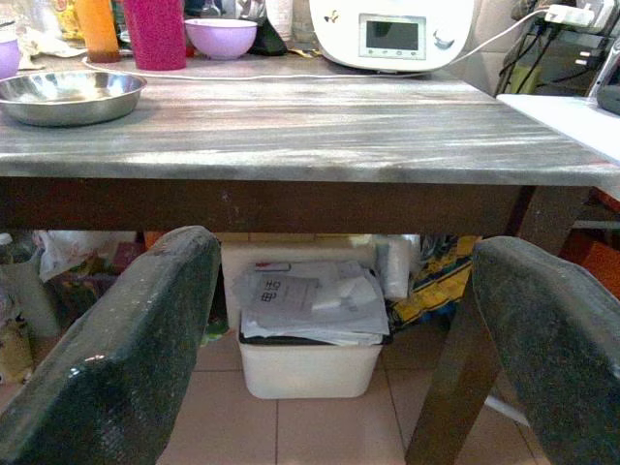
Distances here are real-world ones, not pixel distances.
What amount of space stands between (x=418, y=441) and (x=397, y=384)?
9.23 inches

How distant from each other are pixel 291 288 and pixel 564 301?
2.716ft

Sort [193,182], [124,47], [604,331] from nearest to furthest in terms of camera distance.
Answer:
1. [604,331]
2. [193,182]
3. [124,47]

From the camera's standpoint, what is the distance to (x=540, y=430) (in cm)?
7.4

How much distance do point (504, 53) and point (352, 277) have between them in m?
0.661

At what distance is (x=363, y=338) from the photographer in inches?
32.46

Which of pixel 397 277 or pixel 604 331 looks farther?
pixel 397 277

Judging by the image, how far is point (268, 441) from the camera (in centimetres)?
85.6

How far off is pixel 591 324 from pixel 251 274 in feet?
2.886

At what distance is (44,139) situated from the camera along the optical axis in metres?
0.378

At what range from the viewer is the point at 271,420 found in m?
0.896

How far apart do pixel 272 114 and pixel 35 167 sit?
249mm

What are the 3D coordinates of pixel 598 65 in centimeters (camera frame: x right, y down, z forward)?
(50.4, -27.9, 69.1)

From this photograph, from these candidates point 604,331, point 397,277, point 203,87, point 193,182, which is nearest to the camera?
point 604,331

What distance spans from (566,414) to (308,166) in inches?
11.99

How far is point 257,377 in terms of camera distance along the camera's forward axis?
34.99 inches

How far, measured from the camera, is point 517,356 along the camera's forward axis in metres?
0.081

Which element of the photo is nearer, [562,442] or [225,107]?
[562,442]

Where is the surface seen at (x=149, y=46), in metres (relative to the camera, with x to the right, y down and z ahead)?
(-0.263, -0.292, 0.645)

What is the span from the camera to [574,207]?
0.414 metres

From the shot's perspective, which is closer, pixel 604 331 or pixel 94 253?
pixel 604 331

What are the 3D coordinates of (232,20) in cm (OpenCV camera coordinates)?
(-16.5, -43.0, 82.9)

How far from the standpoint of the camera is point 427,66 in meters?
0.686
